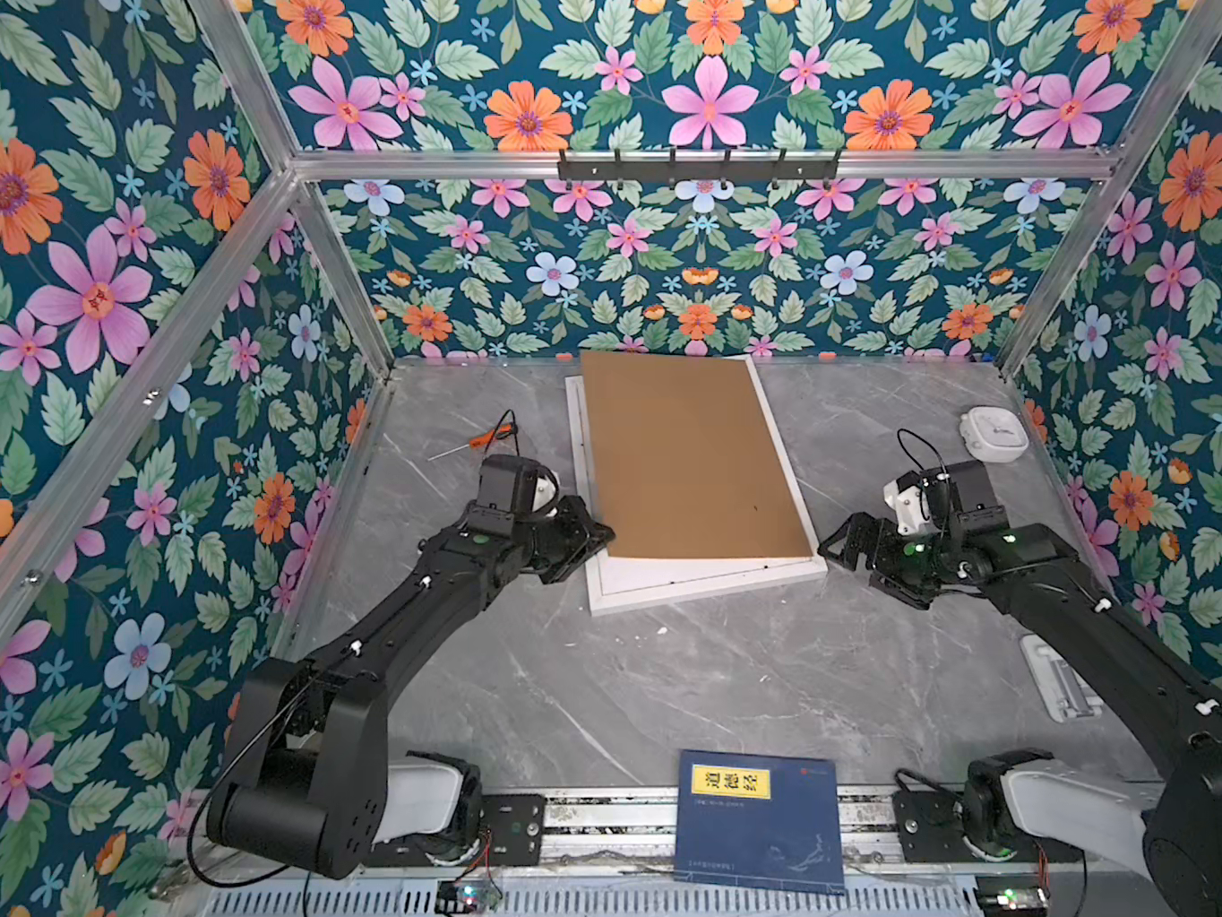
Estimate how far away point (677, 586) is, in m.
0.921
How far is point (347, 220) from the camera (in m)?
1.030
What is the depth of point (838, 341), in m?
1.228
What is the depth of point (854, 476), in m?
1.085
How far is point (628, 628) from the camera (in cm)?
91.2
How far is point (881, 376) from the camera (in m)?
1.211
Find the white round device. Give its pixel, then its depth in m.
(991, 435), 1.074 m
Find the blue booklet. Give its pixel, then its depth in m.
(768, 822), 0.750 m
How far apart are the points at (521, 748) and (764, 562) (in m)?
0.399
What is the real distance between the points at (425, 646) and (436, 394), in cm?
72.1
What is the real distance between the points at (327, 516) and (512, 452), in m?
0.313
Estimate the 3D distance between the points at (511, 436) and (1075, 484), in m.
0.938
